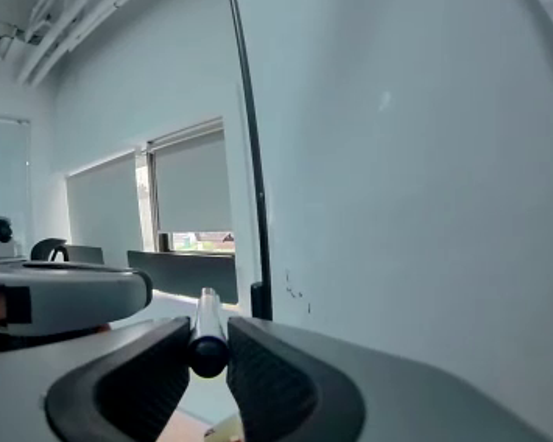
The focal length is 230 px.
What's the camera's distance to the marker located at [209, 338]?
~0.093 m.
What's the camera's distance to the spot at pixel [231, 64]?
~1.134 m.
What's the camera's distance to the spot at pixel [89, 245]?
~1.810 m.
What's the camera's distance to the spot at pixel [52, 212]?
~1.754 m.
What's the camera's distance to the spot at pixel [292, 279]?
~0.240 m.
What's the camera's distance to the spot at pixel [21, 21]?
~0.947 m.
